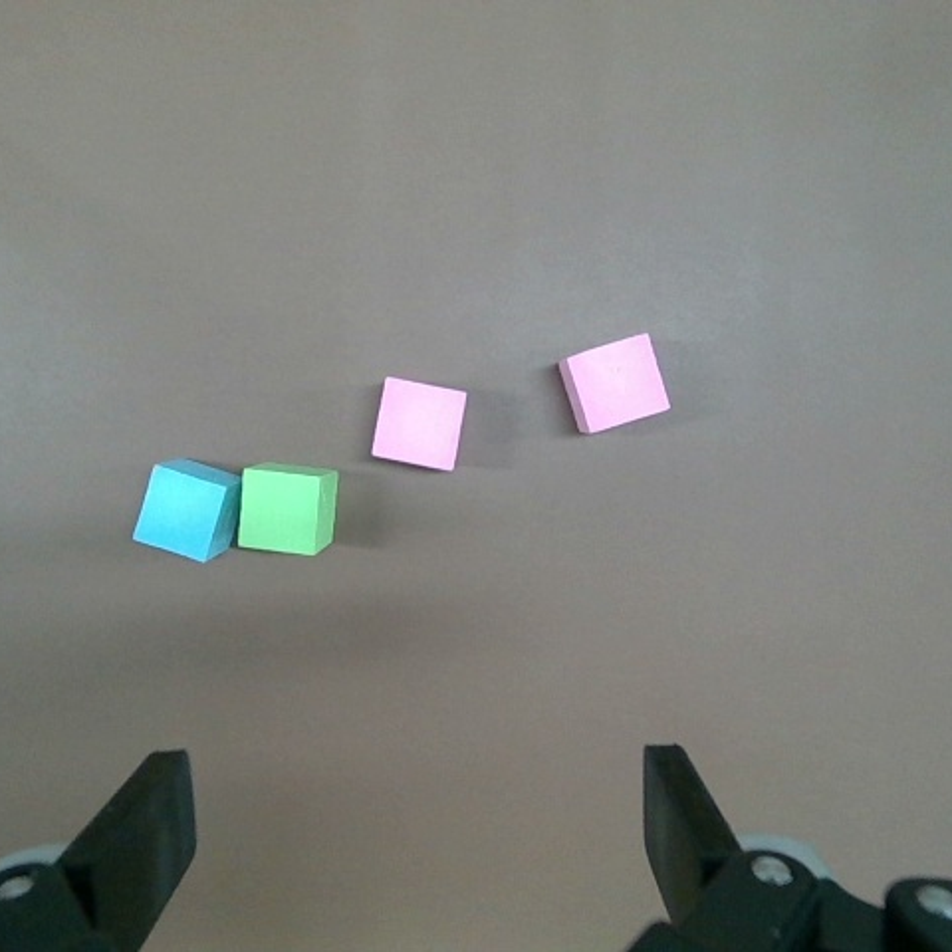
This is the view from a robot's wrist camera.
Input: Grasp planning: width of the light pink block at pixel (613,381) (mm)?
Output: 67 millimetres wide.
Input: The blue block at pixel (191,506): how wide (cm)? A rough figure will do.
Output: Around 7 centimetres, I'd say.
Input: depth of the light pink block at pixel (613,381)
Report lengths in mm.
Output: Its depth is about 565 millimetres.
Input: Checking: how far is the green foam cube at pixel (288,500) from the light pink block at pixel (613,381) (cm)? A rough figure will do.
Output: Roughly 26 centimetres in a straight line.
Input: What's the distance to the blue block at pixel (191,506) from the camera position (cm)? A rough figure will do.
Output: I'd say 58 centimetres.
